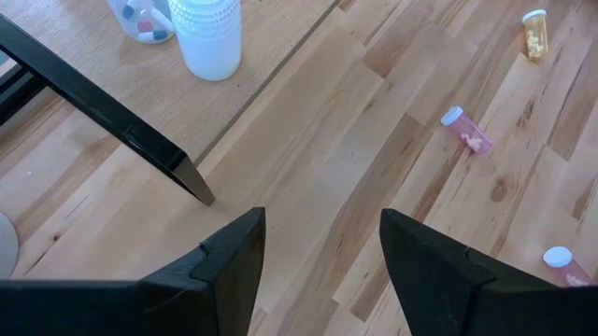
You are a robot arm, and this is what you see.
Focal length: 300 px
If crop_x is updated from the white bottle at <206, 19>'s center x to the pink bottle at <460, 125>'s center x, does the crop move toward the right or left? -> right
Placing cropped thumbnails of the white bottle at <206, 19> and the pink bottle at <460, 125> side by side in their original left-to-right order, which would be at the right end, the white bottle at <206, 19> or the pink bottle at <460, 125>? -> the pink bottle
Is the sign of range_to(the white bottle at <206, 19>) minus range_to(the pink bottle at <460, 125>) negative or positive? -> negative
